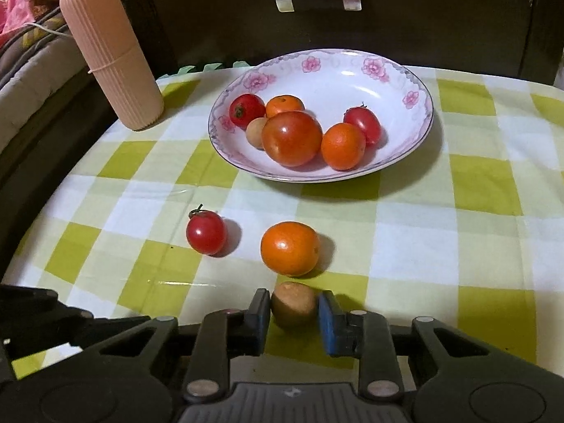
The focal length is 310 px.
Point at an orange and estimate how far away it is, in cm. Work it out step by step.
Location: (290, 248)
Edges: (260, 246), (320, 252)
Span in pixels = √((320 − 260)² + (252 − 246)²) = 60 px
Physical span ≈ 3.5 cm
Depth = focal length × physical span / span in pixels = 310 × 3.5 / 60 = 18.1 cm
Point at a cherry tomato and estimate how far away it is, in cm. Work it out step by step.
Location: (206, 233)
Edges: (195, 250), (216, 213)
Span in pixels = √((216 − 195)² + (250 − 213)²) = 43 px
Physical span ≈ 2.9 cm
Depth = focal length × physical span / span in pixels = 310 × 2.9 / 43 = 20.9 cm
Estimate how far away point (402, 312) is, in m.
0.164
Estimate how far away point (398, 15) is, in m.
0.252
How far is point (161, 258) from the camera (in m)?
0.212
